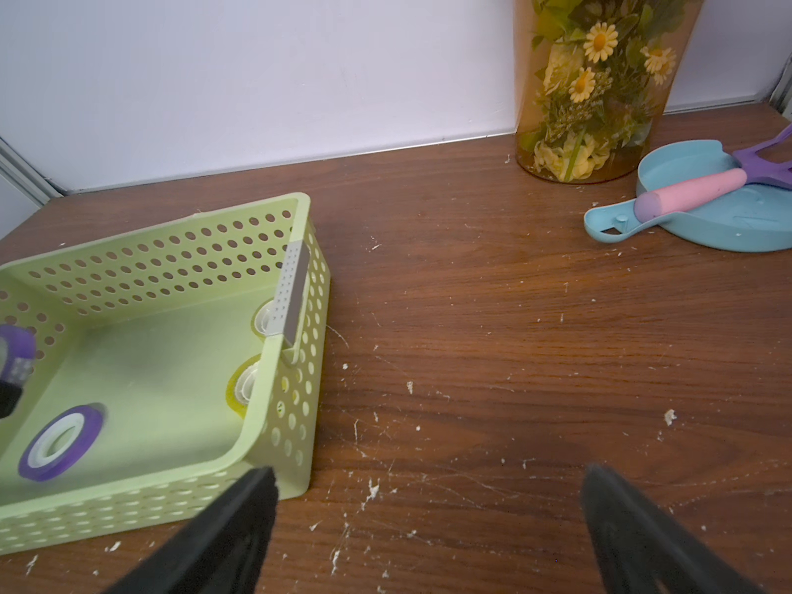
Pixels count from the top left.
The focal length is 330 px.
Euclidean distance, fingertips → the blue dustpan? Reply in plain English.
=> 14 inches, roughly.
